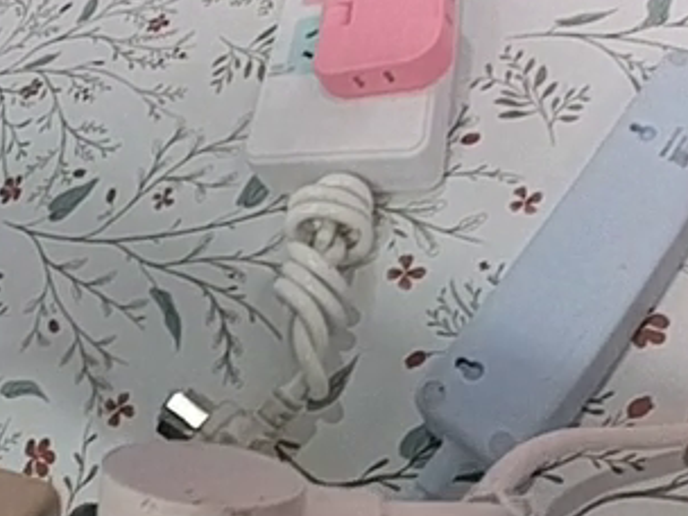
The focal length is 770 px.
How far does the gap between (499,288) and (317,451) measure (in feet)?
0.29

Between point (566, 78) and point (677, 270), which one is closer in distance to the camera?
point (677, 270)

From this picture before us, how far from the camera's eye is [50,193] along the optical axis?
1.277 feet

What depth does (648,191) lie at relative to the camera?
25.1cm

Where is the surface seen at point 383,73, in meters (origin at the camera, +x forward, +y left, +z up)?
(0.291, -0.016, 0.071)

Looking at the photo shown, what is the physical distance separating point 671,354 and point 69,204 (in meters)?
0.29

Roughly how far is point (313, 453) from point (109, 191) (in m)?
0.18

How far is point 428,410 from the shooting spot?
239 millimetres

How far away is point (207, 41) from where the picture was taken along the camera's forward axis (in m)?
0.40

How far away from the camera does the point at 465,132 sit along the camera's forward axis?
320 mm

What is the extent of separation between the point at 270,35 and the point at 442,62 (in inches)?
5.07

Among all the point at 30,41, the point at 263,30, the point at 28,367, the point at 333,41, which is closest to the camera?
the point at 333,41

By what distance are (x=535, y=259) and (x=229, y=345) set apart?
0.421ft

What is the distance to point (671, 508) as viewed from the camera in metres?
0.23

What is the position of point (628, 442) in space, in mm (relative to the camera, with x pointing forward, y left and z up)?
(208, -82, -50)

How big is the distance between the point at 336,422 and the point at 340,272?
2.15 inches

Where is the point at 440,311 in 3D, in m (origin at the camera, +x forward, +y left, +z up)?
(0.287, -0.036, -0.019)

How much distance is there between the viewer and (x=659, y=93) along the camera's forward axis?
0.880 feet

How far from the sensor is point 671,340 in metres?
0.25

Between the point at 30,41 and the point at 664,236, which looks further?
the point at 30,41

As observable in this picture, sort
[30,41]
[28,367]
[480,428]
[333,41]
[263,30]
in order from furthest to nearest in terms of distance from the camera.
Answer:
[30,41]
[263,30]
[28,367]
[333,41]
[480,428]

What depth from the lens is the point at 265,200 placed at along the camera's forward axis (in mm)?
338

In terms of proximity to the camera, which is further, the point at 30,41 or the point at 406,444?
the point at 30,41
